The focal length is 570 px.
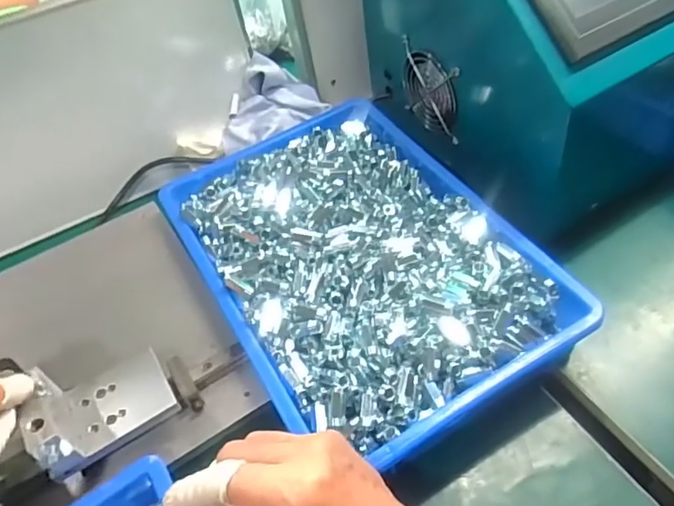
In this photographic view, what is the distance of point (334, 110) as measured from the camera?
2.096 feet

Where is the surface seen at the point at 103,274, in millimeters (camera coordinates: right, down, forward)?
(-228, 21, 577)

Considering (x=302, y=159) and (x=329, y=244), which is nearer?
(x=329, y=244)

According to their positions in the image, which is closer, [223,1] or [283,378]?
[283,378]

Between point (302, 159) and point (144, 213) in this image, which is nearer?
point (302, 159)

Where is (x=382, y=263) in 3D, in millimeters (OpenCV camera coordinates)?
(39, 9, 473)

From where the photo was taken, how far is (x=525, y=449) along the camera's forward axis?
16.43 inches

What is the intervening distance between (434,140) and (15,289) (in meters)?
0.45

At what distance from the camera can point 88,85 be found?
23.16 inches

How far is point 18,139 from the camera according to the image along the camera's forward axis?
59.3cm

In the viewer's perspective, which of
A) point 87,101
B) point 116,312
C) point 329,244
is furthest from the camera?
point 87,101

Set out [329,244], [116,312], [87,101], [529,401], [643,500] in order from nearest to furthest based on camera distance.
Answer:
[643,500], [529,401], [329,244], [116,312], [87,101]

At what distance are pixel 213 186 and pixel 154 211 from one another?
0.273 feet

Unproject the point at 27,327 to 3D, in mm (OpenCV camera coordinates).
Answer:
(-281, 68, 541)

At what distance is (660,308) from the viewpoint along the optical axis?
47.8cm

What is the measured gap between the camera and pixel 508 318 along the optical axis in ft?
1.39

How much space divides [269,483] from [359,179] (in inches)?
12.18

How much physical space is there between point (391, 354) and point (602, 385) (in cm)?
17.2

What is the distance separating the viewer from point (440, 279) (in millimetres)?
460

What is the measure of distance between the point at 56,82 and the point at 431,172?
1.236ft

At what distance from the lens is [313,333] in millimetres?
448

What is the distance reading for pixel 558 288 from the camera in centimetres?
43.7

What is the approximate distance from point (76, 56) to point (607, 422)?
1.905 ft
